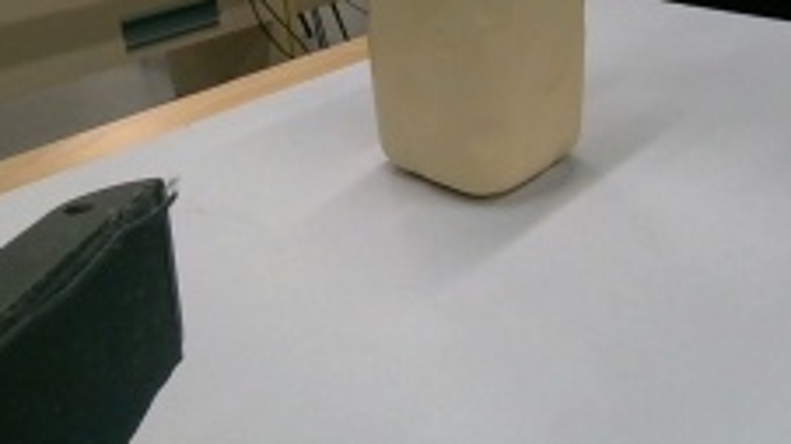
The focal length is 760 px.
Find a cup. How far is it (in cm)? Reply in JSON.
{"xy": [474, 57], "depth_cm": 31.9}
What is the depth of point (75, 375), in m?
0.071
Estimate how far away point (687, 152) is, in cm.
39.3
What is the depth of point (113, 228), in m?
0.080
